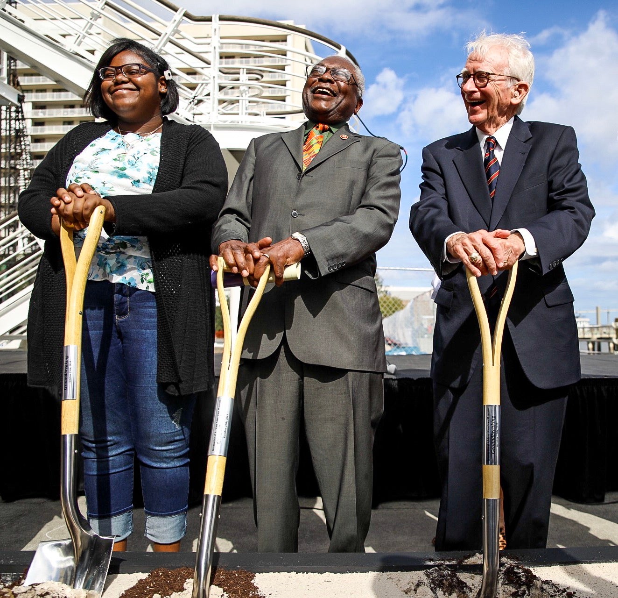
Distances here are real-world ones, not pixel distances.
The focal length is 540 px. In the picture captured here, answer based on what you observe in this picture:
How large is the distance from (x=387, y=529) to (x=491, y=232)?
2.09 m

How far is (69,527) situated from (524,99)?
6.52 feet

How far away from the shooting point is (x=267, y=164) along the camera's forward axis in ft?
6.61

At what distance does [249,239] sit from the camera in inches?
78.2

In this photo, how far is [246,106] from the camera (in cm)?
805

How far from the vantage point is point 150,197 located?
174cm

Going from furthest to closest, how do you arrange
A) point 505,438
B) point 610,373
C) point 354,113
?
point 610,373
point 354,113
point 505,438

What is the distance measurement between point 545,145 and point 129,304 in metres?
1.52

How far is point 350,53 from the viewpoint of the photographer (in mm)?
7816

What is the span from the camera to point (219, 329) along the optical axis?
21.7 m

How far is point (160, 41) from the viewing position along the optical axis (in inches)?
266

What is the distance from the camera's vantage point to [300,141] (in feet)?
6.62

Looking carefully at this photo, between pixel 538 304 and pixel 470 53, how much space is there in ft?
3.06

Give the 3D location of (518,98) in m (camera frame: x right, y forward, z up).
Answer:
(0.74, 1.90, 0.71)

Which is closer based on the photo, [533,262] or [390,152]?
[533,262]

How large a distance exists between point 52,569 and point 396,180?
5.23 feet

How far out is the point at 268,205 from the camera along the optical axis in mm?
1940

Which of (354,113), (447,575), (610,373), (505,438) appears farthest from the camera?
(610,373)

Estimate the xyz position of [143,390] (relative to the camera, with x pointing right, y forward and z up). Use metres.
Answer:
(-0.55, 1.78, -0.30)

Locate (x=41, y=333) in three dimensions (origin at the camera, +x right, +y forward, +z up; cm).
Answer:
(-90, 182, -12)

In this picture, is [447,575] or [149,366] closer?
[447,575]

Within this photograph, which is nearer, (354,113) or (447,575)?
(447,575)

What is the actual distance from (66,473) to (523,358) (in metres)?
1.40
